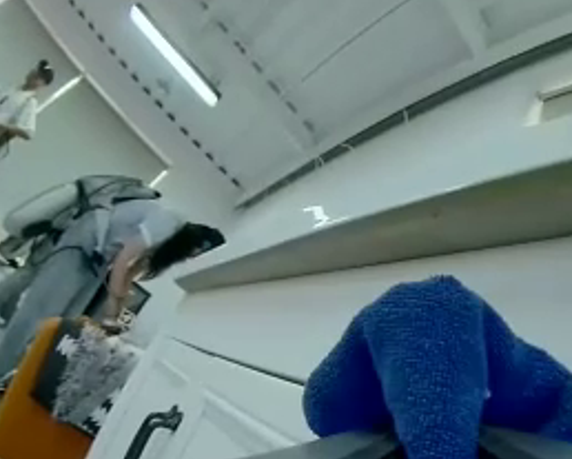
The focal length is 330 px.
closest to cam between the point at (244, 136) and the blue cloth @ (437, 371)?
the blue cloth @ (437, 371)
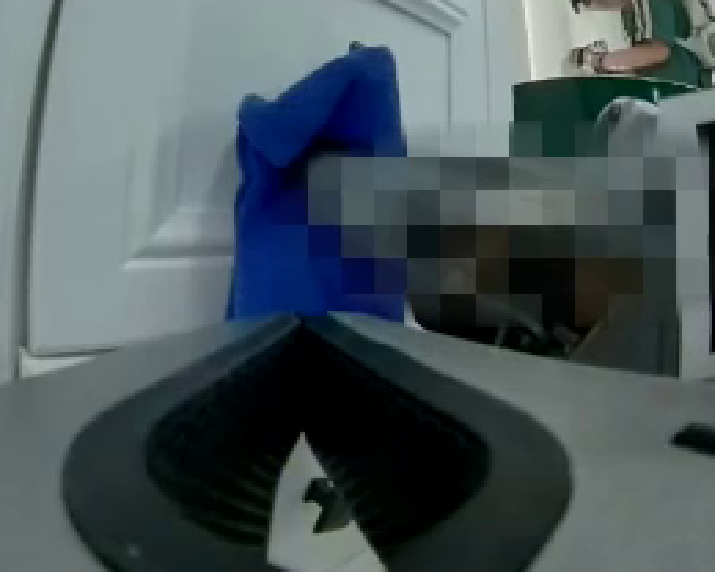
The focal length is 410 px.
closest to cam between the point at (309, 466) and the cloth @ (276, 226)?
the cloth @ (276, 226)
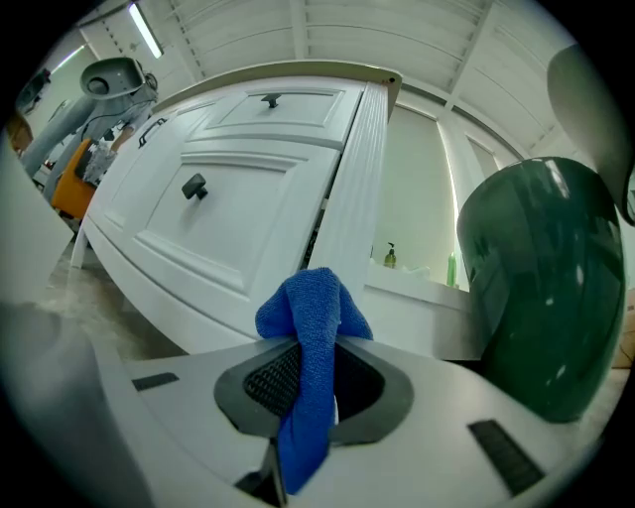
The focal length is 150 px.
closest to cam between the point at (247, 145) and the cloth @ (315, 337)?
the cloth @ (315, 337)
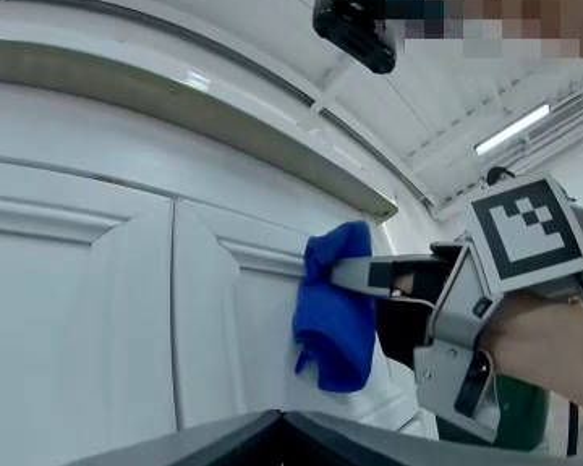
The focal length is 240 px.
closest to cam between the point at (420, 93) and the point at (293, 308)?
the point at (293, 308)
